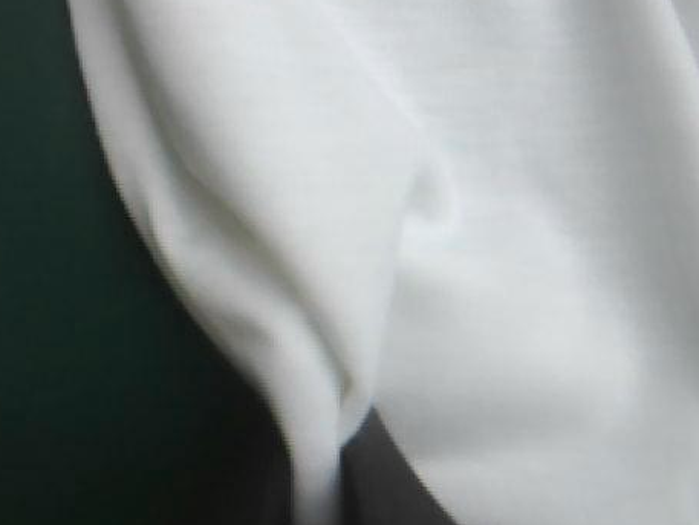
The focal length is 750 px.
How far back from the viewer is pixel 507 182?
0.429ft

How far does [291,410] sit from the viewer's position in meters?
0.107

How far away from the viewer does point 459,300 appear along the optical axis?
12.4 cm

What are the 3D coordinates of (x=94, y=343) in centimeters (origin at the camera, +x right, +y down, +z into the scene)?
(-3.9, 1.2, 11.4)

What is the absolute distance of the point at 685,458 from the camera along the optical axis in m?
0.139

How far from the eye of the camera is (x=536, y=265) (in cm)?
13.2

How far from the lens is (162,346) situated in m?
0.116

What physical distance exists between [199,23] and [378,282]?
4.7 cm

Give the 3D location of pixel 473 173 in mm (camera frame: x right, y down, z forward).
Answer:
(21, -15, 129)

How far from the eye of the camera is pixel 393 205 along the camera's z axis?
4.80 inches

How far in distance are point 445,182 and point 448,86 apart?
1.6 centimetres

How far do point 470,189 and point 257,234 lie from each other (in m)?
0.039

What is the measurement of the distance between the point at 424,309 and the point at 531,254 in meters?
0.023

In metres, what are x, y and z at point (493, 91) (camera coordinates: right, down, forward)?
(0.024, -0.029, 0.129)

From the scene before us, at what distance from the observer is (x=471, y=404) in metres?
0.125

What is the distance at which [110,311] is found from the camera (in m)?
0.114

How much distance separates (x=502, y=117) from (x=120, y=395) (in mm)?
77

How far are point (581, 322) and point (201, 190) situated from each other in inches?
2.73
